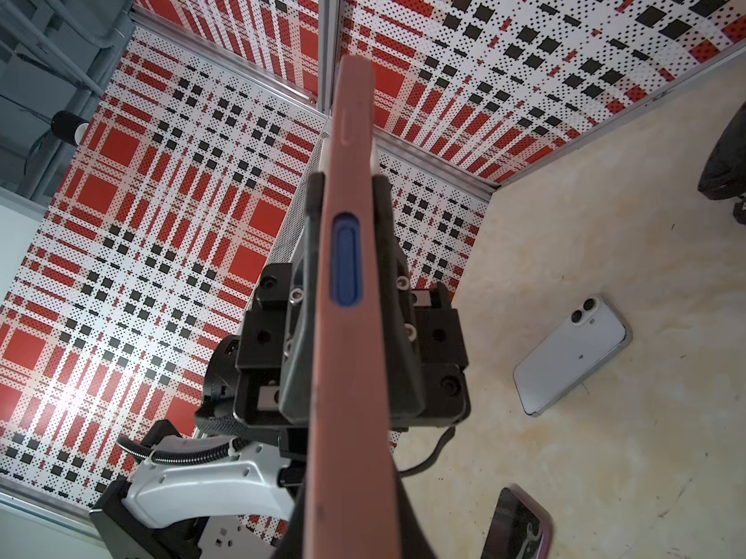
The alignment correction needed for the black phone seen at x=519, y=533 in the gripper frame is 18 centimetres to the right and 29 centimetres down.
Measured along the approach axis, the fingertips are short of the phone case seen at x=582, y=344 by 21 centimetres.
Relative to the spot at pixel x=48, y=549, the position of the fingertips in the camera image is higher.
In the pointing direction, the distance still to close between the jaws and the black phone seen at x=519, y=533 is 11 centimetres.
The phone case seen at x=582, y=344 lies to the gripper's right.
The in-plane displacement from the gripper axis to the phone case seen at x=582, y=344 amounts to 26 centimetres to the right and 14 centimetres down.
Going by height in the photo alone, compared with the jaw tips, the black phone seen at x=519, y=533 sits lower.
